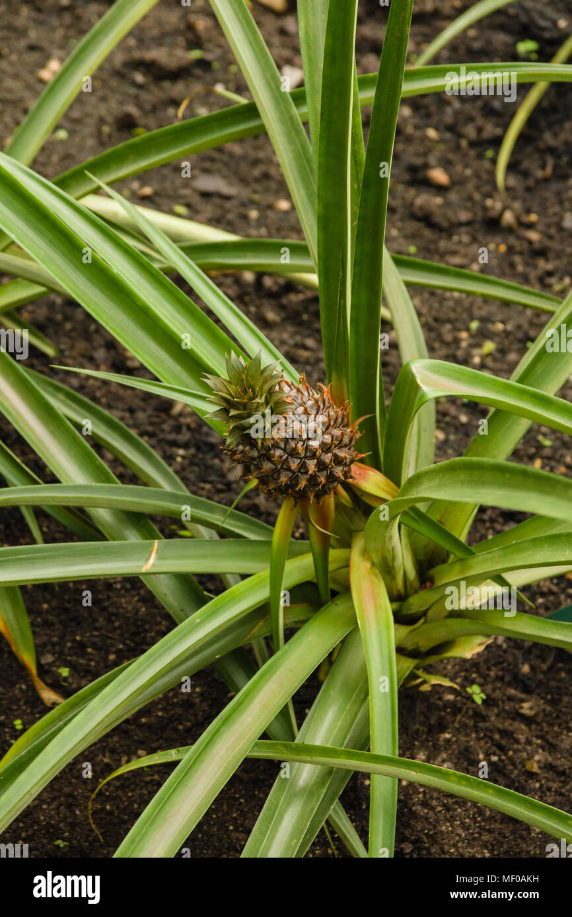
[request] what is distance between the long green leaf at [233, 735] and the green leaf at [378, 689]
Give it in mm. Answer in JSON.
[reply] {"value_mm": 134}
[request] how about the pineapple crown, is it farther than 1900 millimeters from the camera
Answer in JSON.
[reply] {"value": false}
[request] Tell me if the green leaf at [378, 689] is nearer to the camera than 500 millimeters. Answer in JSON.
[reply] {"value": false}
[request] Distance of the unripe pineapple at [283, 430] relative to the pineapple crown at [246, 394] (mm)? Answer in JSON.
[reply] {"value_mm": 45}
[request] What distance is the unripe pineapple from the camera at (mm)? Answer in JSON.
[reply] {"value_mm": 1043}
[request] How far is the long green leaf at [233, 735] from me, looking through this camera (mm)? Answer in JSON.
[reply] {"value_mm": 1069}
[request] what is distance of point [378, 617] to the camera
Give it in mm. Answer in JSON.
[reply] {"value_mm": 1135}
